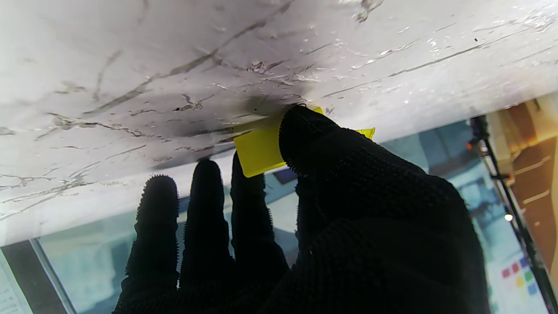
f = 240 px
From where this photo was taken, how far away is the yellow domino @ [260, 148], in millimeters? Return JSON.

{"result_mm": 94}

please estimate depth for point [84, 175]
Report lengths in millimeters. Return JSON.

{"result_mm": 91}

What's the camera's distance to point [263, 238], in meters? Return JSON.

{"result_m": 0.100}

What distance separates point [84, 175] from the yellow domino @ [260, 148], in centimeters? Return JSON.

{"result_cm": 6.8}

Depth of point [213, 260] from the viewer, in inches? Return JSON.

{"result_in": 3.6}

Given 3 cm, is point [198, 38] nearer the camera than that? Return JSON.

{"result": false}

